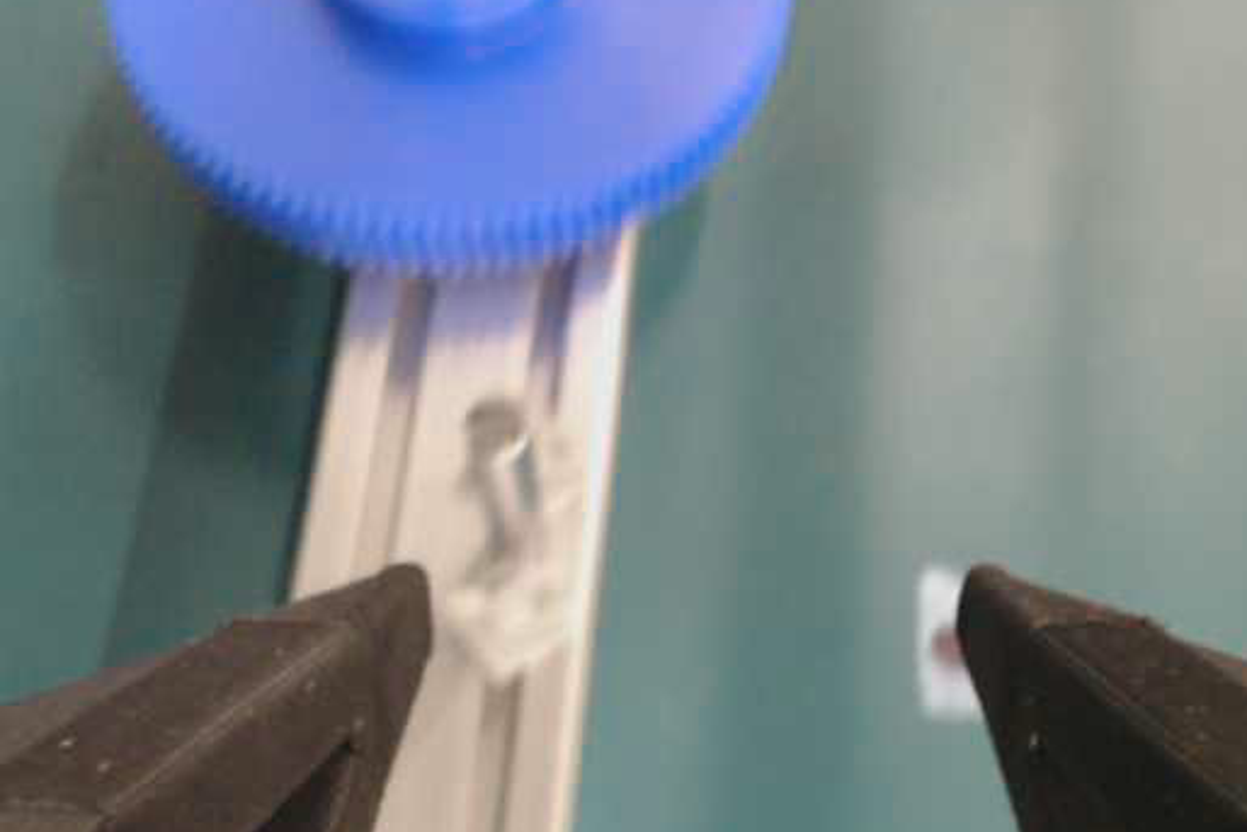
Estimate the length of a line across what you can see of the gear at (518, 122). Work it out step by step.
True span ~ 13.2 cm
Opposite edges: (151, 122), (748, 122)
Apparent span = 748 - 151 = 597 px
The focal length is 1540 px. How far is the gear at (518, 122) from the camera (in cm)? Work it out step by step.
Depth = focal length * true span / apparent span = 1540 * 13.2 / 597 = 34.1 cm
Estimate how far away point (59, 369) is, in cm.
37.3
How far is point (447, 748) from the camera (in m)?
0.320
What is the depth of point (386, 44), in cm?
33.9
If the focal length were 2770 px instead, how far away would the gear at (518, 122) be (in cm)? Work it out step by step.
Depth = focal length * true span / apparent span = 2770 * 13.2 / 597 = 61.2 cm
